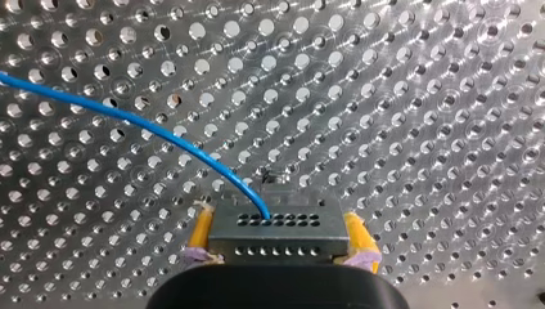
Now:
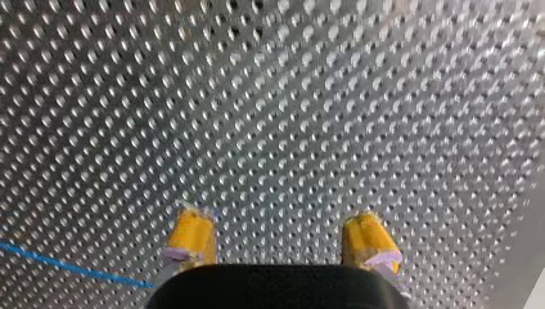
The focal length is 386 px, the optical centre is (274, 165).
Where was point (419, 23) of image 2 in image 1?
out of view
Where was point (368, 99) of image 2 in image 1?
out of view
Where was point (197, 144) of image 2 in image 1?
out of view
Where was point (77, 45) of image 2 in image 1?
out of view
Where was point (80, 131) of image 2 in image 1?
out of view
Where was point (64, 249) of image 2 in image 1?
out of view
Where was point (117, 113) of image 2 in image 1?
out of view
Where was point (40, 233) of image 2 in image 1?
out of view
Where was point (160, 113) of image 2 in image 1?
out of view
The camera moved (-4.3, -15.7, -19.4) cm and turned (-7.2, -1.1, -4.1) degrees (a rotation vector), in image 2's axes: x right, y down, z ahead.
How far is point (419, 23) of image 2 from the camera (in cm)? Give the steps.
Match in image 1: out of view, so can't triangulate
Depth ≈ 30.4 cm
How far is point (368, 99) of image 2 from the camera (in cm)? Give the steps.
Match in image 1: out of view, so can't triangulate
Depth ≈ 33.8 cm
